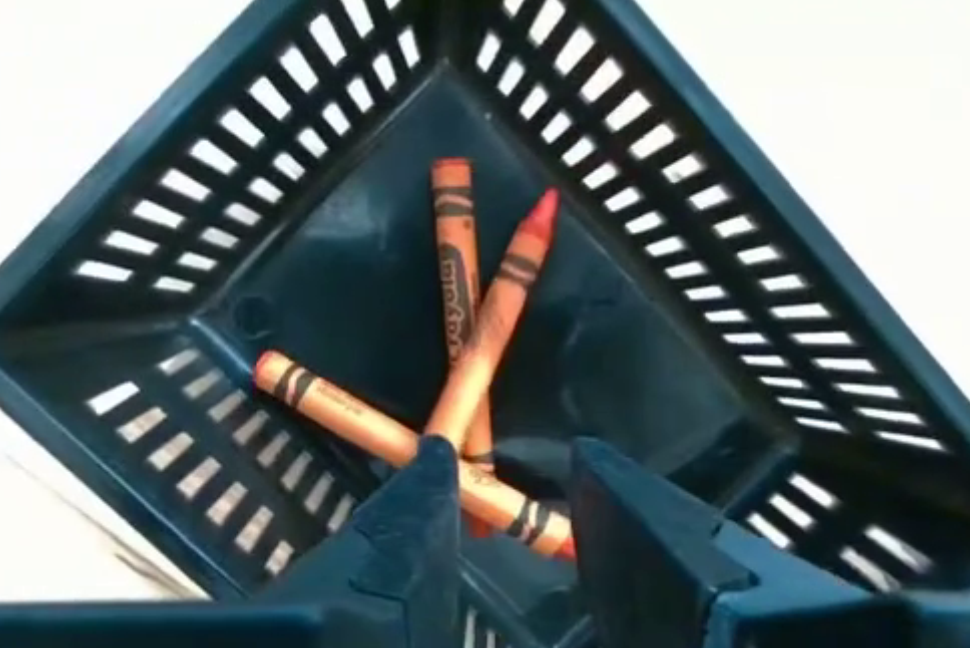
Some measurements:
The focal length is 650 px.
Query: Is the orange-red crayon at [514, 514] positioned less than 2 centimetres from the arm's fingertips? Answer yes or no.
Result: no
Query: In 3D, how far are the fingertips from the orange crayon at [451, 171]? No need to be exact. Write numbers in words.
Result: seven centimetres
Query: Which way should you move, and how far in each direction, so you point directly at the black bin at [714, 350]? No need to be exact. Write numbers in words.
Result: five centimetres to the right, zero centimetres up
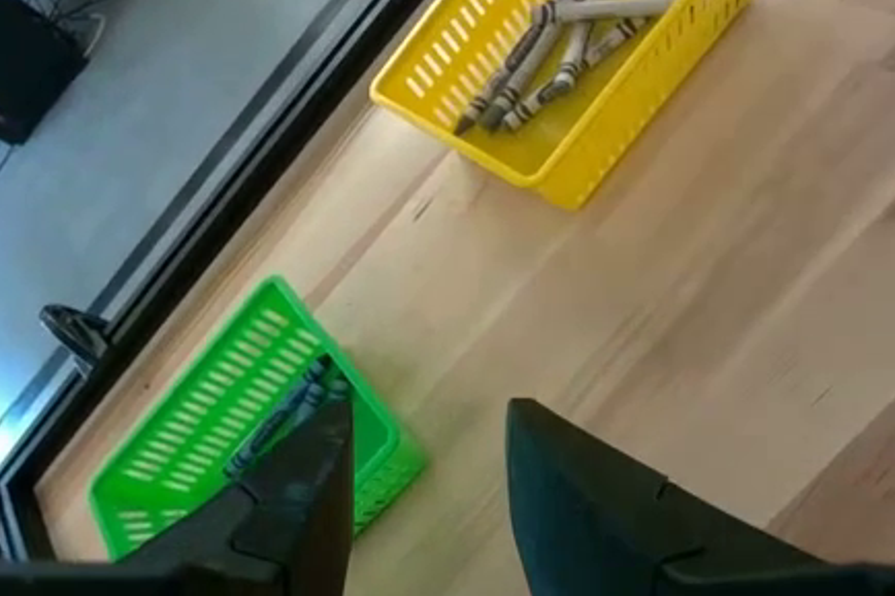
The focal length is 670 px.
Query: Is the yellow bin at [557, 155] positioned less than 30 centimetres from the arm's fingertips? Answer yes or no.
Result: yes
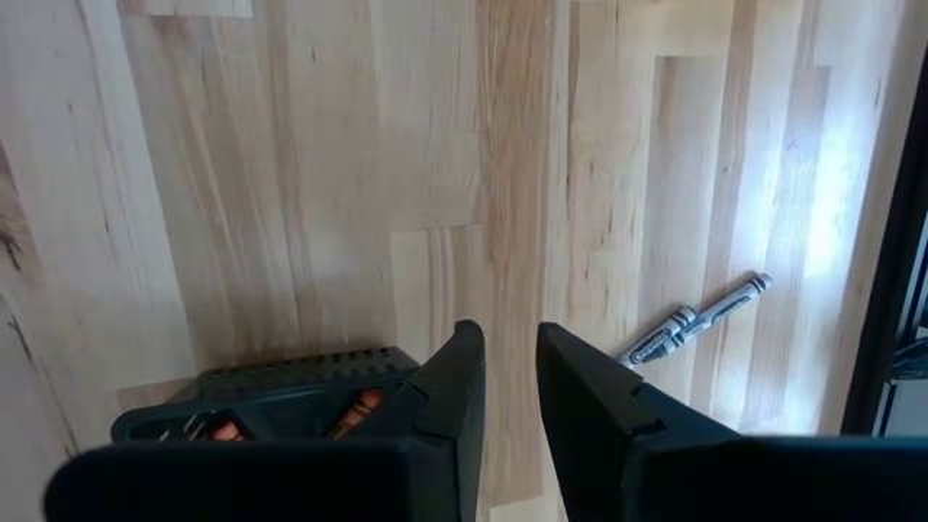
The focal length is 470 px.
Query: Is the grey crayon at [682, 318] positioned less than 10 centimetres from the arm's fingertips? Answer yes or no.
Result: no
